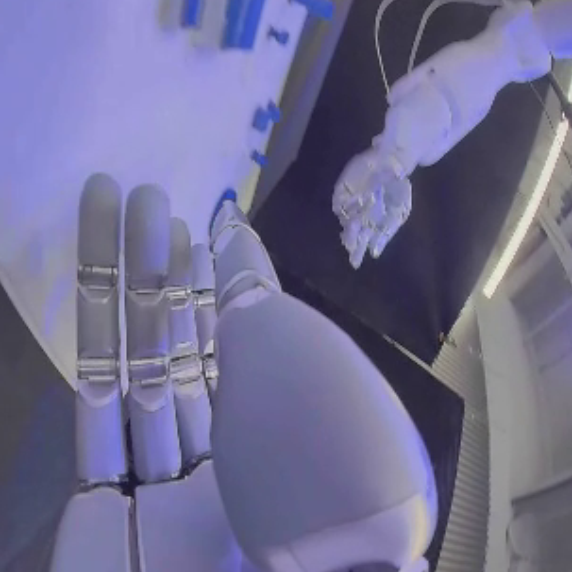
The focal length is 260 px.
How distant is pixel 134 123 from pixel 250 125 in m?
0.200

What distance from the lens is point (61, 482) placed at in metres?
0.163

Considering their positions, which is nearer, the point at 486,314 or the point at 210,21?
the point at 210,21

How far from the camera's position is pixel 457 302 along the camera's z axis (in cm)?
107.8

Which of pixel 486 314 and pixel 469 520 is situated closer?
pixel 469 520

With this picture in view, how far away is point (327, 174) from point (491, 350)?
184.6cm

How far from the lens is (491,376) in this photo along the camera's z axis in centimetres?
150.7

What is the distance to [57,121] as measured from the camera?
0.071 m

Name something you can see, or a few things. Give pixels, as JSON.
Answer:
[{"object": "board", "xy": [50, 78]}]

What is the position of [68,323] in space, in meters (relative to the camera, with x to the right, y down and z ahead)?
(-0.136, 0.018, 0.123)

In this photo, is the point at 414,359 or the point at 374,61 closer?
the point at 374,61

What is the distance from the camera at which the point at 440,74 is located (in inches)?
12.29

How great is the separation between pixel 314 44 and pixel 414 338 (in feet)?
3.712

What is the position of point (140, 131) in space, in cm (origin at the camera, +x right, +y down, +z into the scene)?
(-8.5, -7.6, 12.7)

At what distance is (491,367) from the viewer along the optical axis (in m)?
1.558

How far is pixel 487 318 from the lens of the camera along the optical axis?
6.007ft

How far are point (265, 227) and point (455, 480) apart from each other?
1.283 m

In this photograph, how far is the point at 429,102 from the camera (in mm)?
313
